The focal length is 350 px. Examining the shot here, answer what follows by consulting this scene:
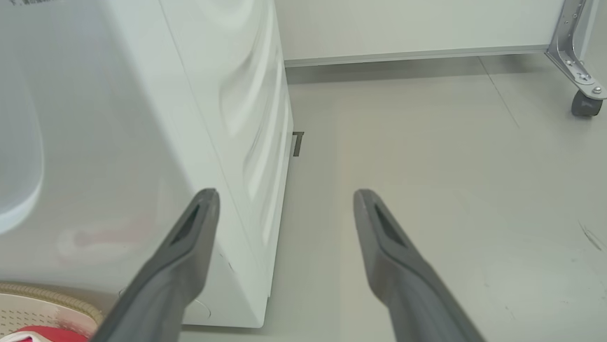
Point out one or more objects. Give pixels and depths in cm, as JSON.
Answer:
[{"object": "caster", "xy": [584, 106], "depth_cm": 73.5}]

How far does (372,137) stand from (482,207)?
0.268 metres

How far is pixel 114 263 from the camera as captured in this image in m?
0.345

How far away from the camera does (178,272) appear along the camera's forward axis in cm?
7.5

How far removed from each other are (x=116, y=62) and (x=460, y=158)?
0.660 m

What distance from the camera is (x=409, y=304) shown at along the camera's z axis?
7.4 centimetres

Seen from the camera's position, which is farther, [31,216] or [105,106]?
[31,216]

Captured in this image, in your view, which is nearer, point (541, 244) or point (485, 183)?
point (541, 244)

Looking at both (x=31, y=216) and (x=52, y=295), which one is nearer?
(x=31, y=216)

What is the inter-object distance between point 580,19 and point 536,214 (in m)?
0.506

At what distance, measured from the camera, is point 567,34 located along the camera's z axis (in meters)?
0.814

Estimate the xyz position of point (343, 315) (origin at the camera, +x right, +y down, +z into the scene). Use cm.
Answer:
(5.5, 20.7, 48.5)

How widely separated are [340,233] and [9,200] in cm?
46.3

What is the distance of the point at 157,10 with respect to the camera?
0.726 feet

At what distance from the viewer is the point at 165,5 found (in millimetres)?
232

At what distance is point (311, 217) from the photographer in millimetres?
626

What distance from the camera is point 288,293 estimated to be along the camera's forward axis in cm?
51.7

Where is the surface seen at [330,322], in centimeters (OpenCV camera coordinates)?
(3.6, 21.4, 47.8)
